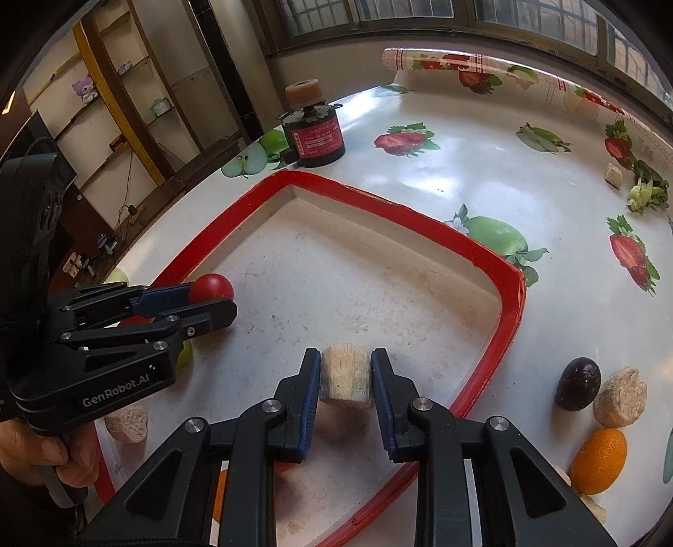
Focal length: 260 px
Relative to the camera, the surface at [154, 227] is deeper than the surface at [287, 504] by 5.4 in.
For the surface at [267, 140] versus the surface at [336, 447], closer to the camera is the surface at [336, 447].
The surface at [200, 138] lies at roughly 57.9 in from the camera.
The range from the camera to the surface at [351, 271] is 6.5 in.
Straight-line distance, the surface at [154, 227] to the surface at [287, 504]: 11.7 in.
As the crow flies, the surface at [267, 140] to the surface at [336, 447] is 12.7 in.
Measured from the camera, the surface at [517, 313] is 3.9 in away.
